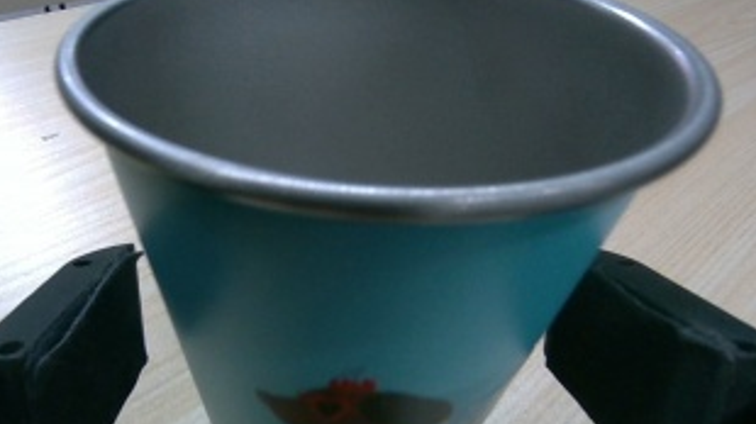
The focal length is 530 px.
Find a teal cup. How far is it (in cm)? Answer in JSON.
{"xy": [386, 125], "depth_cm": 12.2}
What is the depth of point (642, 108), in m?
0.072
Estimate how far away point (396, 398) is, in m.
0.072
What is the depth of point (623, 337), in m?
0.078
